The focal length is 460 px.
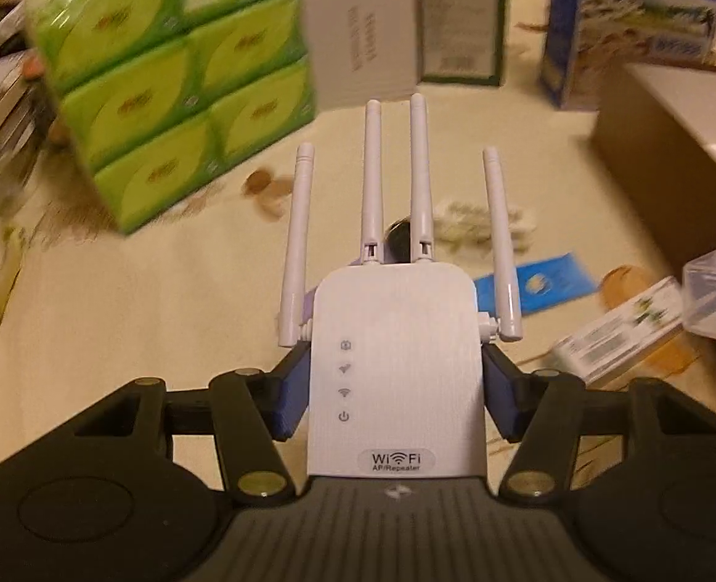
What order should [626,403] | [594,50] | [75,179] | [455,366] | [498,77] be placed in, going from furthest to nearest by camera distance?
1. [498,77]
2. [75,179]
3. [594,50]
4. [455,366]
5. [626,403]

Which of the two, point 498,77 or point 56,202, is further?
point 498,77

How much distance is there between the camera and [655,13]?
1.278 feet

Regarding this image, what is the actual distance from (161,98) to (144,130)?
0.109ft

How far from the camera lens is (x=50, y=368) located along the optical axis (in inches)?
13.18

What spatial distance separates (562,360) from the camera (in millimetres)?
280

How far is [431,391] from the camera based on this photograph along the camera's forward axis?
5.25 inches

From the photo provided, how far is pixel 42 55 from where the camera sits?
273 millimetres

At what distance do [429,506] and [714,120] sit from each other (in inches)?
24.37

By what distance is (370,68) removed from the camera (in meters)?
0.51

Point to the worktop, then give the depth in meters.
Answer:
(119, 317), 0.365 meters

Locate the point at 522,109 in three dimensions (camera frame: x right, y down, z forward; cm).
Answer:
(20.4, -22.5, 51.7)

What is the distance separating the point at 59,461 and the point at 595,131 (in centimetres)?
53.1

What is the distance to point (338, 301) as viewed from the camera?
0.494 feet

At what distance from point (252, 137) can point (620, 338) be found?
41.0 centimetres

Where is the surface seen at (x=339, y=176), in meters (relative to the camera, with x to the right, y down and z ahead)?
(-0.019, -0.116, 0.457)

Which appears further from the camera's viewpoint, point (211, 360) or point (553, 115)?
point (553, 115)

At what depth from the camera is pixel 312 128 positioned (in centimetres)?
51.9

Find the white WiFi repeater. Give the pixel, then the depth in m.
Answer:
(395, 365), 0.139 m
